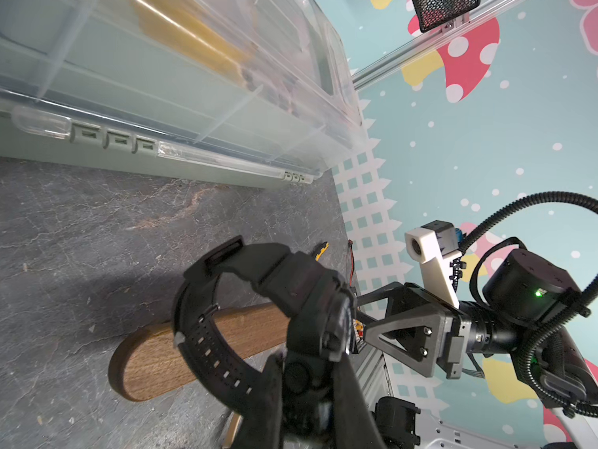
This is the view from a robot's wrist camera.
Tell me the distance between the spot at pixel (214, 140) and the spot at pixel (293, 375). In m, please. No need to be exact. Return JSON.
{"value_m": 0.23}
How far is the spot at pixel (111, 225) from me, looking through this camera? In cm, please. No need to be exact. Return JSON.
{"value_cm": 29}
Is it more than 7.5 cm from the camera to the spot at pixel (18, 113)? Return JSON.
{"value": true}
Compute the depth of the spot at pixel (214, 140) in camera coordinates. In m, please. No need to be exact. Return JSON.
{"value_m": 0.26}
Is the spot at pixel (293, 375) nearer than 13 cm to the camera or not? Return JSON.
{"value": true}
